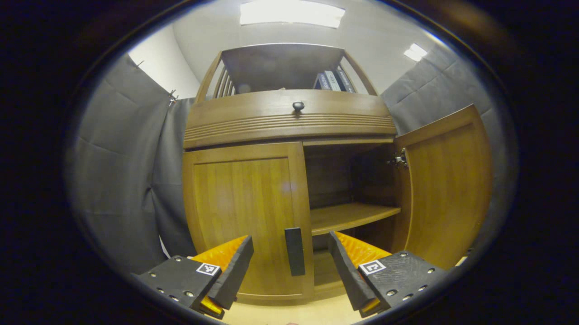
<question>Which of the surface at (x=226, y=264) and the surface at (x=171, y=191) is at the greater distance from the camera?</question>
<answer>surface at (x=171, y=191)</answer>
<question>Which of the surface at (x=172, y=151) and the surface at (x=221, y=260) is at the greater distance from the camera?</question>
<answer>surface at (x=172, y=151)</answer>
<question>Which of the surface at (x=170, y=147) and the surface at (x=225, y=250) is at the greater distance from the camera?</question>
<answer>surface at (x=170, y=147)</answer>
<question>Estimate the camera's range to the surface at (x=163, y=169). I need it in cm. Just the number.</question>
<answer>31.4</answer>
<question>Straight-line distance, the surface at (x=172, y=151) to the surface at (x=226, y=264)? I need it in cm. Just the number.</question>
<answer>43.5</answer>
